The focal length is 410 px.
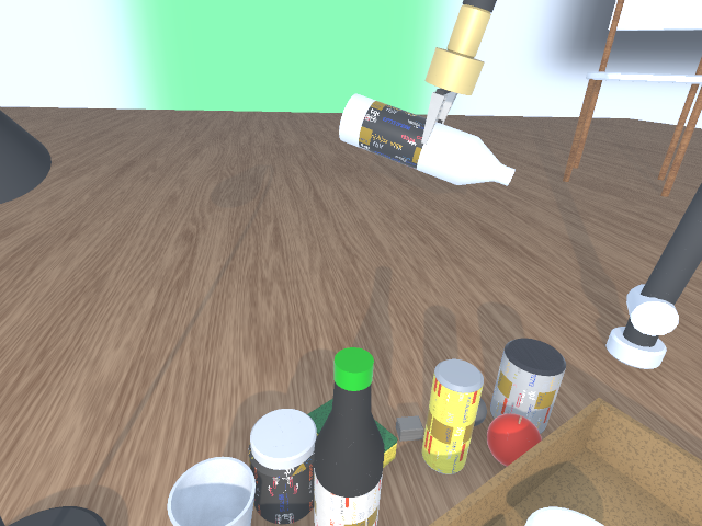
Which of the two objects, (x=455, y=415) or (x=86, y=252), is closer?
(x=455, y=415)

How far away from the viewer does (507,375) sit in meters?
0.520

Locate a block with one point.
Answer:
(409, 429)

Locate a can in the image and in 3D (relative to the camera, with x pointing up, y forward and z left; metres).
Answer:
[528, 380], at (-0.144, 0.498, -0.217)

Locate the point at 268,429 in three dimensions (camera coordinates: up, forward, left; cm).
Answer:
(-16.9, 41.2, 8.4)

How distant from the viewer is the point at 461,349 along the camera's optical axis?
27.70 inches

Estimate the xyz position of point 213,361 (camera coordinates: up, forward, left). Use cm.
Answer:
(-15.7, 65.1, 22.0)

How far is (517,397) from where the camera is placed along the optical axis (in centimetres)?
51.5

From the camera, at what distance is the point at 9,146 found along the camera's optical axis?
1.264 feet

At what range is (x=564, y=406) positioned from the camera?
0.590m

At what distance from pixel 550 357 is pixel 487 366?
0.161m

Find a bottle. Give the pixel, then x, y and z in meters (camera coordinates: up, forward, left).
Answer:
(408,148), at (0.197, 0.700, -0.099)

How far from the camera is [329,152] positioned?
2.305m

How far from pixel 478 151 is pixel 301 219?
0.702 meters

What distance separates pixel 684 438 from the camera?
0.544m

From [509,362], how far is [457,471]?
14.6cm

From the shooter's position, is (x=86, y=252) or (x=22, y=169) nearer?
(x=22, y=169)

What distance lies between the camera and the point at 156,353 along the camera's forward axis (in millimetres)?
663

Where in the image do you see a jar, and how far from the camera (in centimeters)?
[283,465], 38.3 centimeters

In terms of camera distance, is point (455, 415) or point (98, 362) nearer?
point (455, 415)

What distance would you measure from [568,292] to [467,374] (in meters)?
0.588
